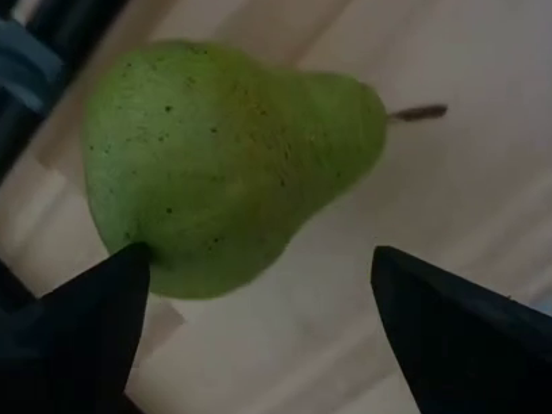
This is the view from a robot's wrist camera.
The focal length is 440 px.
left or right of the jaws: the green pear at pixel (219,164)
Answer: left
